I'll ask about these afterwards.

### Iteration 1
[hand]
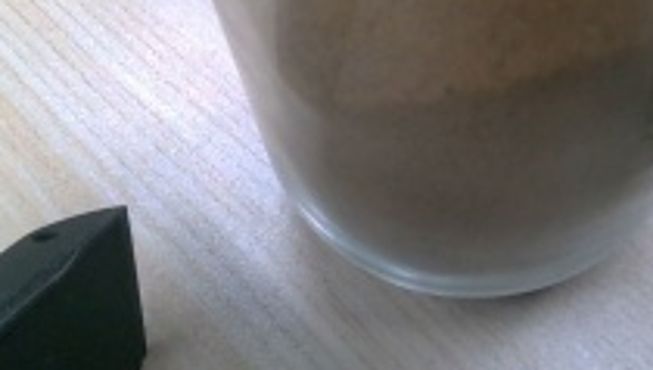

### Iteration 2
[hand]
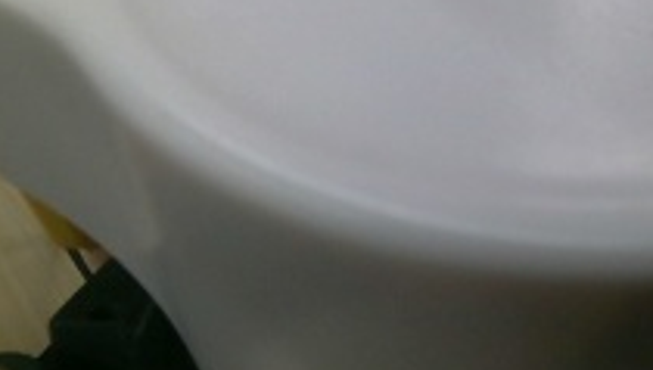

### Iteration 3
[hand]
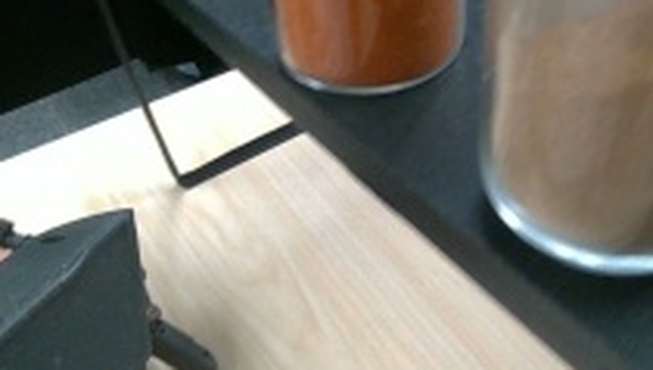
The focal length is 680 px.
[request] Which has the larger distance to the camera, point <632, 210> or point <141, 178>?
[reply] Probably point <141, 178>.
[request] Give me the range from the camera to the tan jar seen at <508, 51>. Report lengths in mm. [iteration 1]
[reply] Its depth is about 65 mm.
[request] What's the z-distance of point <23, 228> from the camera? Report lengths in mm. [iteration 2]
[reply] Around 475 mm.
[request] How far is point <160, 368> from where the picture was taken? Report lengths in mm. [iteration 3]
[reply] Roughly 373 mm.
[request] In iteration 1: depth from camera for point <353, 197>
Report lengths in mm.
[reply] Approximately 102 mm.
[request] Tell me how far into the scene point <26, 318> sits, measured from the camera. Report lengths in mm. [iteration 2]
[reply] Looks like 425 mm.
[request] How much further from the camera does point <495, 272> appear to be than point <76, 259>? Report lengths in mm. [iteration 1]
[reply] Just about 32 mm.
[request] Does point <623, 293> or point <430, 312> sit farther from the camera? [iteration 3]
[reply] That would be point <430, 312>.
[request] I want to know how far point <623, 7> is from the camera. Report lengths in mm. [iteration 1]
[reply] I'd say 61 mm.
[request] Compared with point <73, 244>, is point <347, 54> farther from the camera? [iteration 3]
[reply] yes
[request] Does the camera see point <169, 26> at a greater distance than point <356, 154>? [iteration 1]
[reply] yes
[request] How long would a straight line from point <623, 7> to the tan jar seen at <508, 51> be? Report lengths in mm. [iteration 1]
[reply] roughly 11 mm
